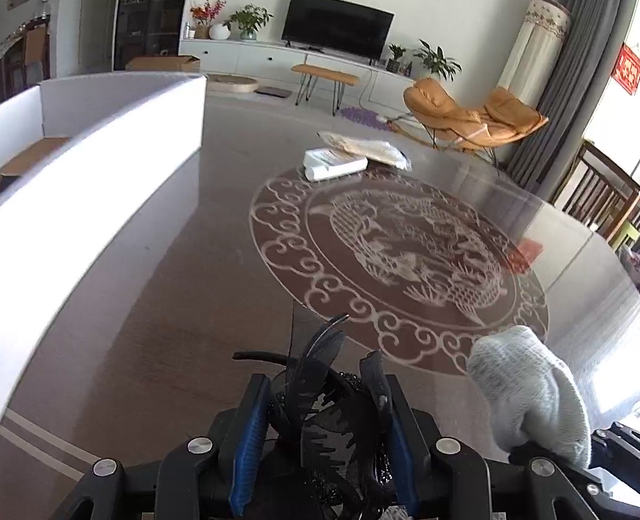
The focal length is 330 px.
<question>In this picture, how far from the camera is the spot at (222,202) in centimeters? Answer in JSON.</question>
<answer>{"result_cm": 30.8}</answer>
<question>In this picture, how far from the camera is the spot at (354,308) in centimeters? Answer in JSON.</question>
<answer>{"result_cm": 24.7}</answer>
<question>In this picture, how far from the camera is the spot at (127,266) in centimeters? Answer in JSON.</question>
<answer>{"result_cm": 22.5}</answer>
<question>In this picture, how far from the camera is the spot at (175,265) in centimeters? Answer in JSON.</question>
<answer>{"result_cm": 23.7}</answer>
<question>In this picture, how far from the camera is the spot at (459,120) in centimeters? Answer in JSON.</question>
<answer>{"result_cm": 161.7}</answer>
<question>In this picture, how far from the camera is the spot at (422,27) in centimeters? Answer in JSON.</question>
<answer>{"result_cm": 222.5}</answer>
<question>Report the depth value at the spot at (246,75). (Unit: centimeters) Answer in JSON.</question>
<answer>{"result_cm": 251.7}</answer>
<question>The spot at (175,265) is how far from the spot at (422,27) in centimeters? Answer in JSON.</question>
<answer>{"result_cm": 302.0}</answer>
